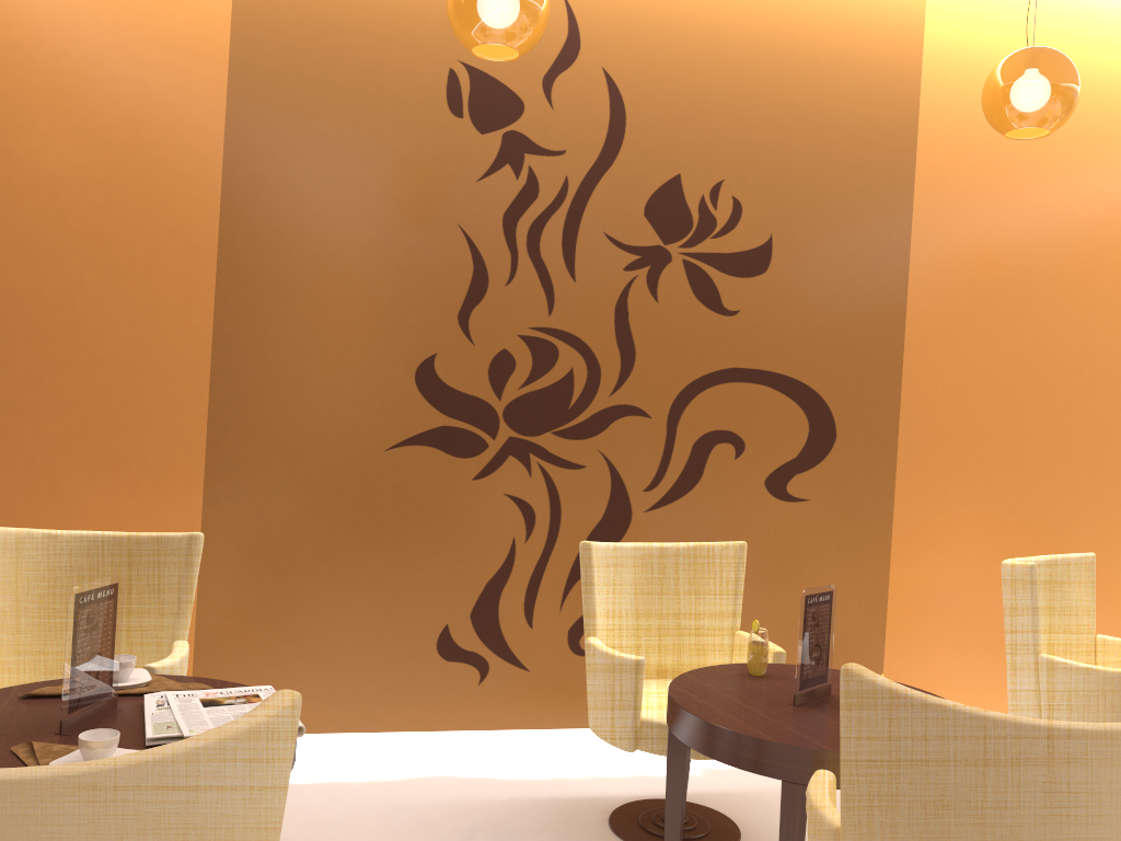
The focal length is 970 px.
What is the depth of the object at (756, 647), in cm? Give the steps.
Endpoints: (757, 620), (755, 676)
Actual size ~ 17.8 cm
Size in pixels = sqrt((757 - 755)**2 + (676 - 620)**2) = 56 px
Depth = focal length * actual size / size in pixels = 970 * 17.8 / 56 = 308.3 cm
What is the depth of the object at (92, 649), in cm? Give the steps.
Endpoints: (96, 587), (85, 729)
Actual size ~ 33.7 cm
Size in pixels = sqrt((96 - 85)**2 + (729 - 587)**2) = 142 px
Depth = focal length * actual size / size in pixels = 970 * 33.7 / 142 = 230.2 cm
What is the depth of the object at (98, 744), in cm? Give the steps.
Endpoints: (50, 763), (136, 750)
Actual size ~ 18.1 cm
Size in pixels = sqrt((136 - 50)**2 + (763 - 750)**2) = 87 px
Depth = focal length * actual size / size in pixels = 970 * 18.1 / 87 = 201.8 cm
